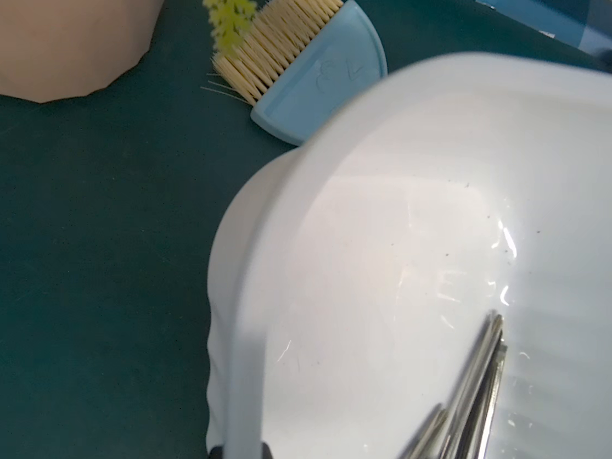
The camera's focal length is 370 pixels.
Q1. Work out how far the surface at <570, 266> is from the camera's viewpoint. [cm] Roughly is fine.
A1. 16 centimetres

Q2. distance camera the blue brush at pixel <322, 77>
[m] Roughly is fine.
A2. 0.24 metres

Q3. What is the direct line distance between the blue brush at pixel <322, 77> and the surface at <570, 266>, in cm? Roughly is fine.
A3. 16 centimetres

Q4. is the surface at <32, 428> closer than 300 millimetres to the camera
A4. yes

